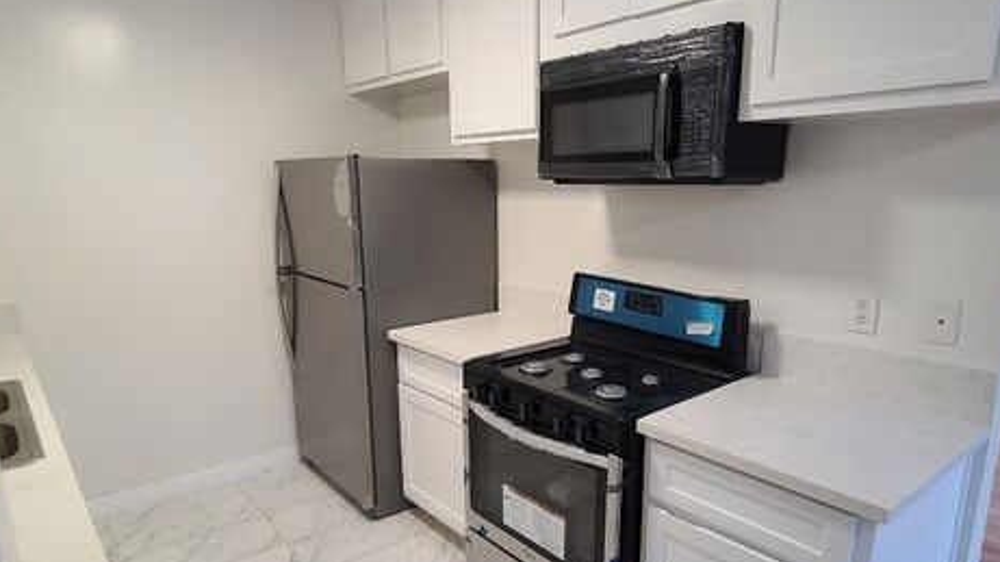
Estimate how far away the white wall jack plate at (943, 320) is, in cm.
168.8
